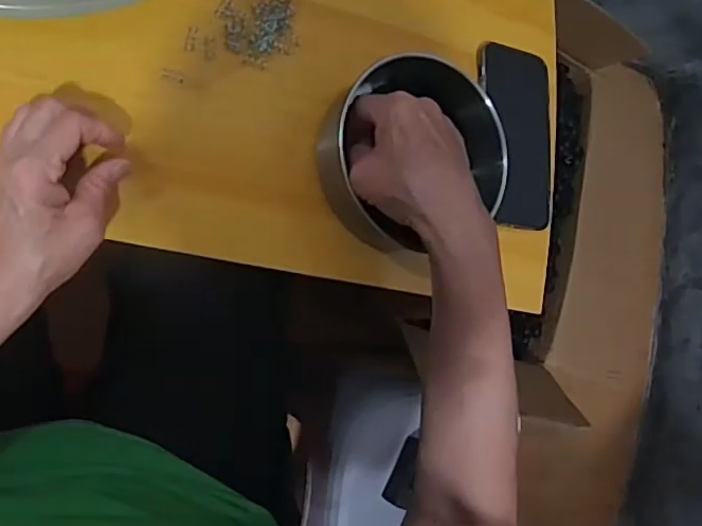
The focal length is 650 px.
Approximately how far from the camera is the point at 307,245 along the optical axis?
0.455 metres

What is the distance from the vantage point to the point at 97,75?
15.13 inches

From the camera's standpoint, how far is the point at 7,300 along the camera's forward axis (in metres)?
0.321

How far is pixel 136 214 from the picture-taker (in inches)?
15.84

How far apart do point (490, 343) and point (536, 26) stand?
1.029 feet

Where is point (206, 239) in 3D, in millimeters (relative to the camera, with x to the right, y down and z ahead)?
(-95, -16, 424)

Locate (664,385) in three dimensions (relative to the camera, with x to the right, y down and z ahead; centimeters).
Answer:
(67.1, 25.5, 124.0)

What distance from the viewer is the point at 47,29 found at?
0.371 metres

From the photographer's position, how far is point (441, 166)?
376 millimetres

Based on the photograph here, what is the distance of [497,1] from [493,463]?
36.7 centimetres

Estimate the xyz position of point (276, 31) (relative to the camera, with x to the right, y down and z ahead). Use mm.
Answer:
(-47, -161, 433)

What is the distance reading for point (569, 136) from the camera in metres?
0.941

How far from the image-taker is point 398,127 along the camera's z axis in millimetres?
382

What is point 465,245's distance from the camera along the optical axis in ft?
1.208
